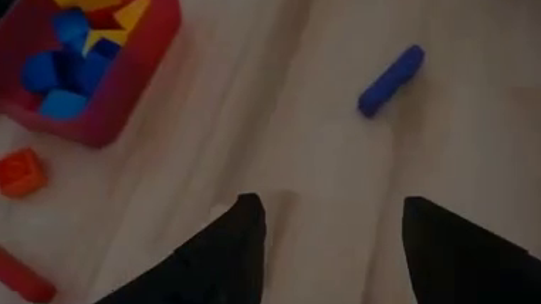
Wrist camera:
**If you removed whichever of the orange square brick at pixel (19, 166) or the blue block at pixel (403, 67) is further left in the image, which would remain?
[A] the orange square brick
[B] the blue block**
B

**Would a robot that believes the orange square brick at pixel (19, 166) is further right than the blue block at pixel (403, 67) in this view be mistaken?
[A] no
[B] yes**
B

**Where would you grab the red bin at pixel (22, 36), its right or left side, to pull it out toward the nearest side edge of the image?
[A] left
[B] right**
A

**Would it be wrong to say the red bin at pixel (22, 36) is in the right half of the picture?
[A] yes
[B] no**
A

